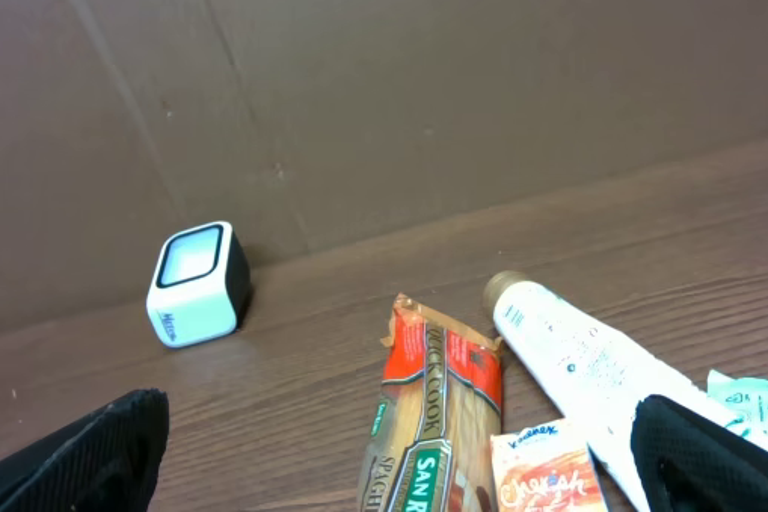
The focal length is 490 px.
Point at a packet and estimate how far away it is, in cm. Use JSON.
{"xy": [426, 471], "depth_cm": 23.4}
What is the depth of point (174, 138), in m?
0.61
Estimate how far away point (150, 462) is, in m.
0.09
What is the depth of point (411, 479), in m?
0.23
